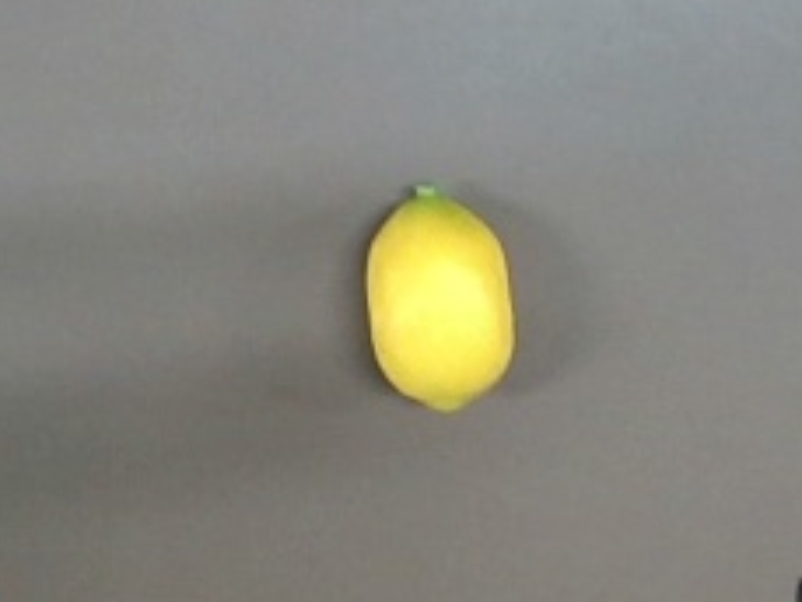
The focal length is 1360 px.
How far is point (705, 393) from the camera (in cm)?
60.4
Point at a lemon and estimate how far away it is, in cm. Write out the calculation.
Pixel: (439, 302)
Endpoints: (425, 186), (452, 408)
Span in the image = √((452 - 425)² + (408 - 186)²) = 224 px
Physical span ≈ 9.2 cm
Depth = focal length · physical span / span in the image = 1360 · 9.2 / 224 = 55.9 cm
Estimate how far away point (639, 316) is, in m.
0.601
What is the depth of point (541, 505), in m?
0.605
